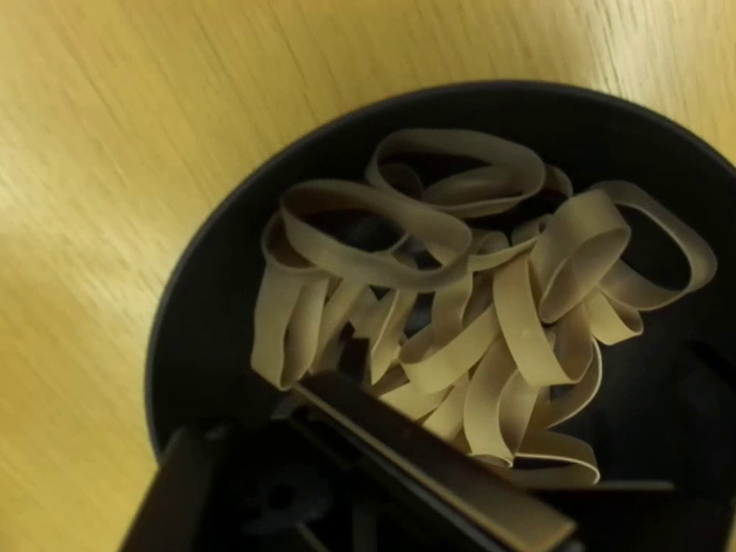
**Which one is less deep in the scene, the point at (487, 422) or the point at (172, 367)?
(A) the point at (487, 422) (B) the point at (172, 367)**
(B)

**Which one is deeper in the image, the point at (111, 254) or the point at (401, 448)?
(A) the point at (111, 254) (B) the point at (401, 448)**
(A)

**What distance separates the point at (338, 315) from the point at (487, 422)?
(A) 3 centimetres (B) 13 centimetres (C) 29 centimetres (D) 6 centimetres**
(D)

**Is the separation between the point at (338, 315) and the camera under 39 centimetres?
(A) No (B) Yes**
(B)

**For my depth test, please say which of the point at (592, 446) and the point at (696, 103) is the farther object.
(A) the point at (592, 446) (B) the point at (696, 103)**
(A)

